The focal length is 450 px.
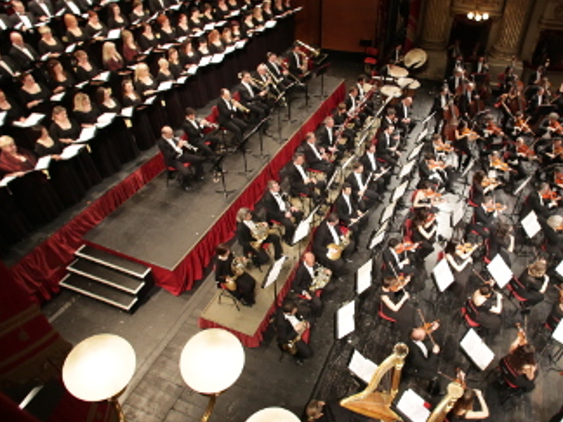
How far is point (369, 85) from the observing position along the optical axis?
38.1 feet

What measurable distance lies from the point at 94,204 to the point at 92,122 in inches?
59.9

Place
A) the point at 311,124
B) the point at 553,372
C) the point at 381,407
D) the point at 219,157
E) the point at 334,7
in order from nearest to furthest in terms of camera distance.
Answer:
1. the point at 381,407
2. the point at 553,372
3. the point at 219,157
4. the point at 311,124
5. the point at 334,7

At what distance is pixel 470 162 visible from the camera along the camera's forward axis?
10532 mm

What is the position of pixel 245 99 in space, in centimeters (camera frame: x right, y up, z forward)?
(-79, 277, 1137)

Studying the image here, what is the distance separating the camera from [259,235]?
7.55 meters

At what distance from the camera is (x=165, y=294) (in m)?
8.33

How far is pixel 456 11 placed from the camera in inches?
570

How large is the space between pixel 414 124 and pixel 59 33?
8.69m

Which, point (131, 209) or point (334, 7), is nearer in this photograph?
point (131, 209)

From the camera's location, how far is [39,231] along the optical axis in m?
8.22

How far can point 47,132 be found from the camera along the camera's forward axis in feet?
27.5

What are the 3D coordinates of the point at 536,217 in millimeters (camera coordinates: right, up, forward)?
(4758, -132, 7619)

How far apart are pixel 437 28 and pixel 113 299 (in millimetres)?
13356

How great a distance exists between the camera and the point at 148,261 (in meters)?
8.02

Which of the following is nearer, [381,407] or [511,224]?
[381,407]

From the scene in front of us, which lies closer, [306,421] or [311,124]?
[306,421]

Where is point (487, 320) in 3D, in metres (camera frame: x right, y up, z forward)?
(3.08, -1.64, 6.25)

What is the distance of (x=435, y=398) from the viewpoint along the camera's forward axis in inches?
243

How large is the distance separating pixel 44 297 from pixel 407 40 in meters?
13.6

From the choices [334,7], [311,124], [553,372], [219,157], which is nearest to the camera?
[553,372]

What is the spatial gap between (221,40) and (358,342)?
27.4ft

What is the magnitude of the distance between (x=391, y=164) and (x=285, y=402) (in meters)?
5.73
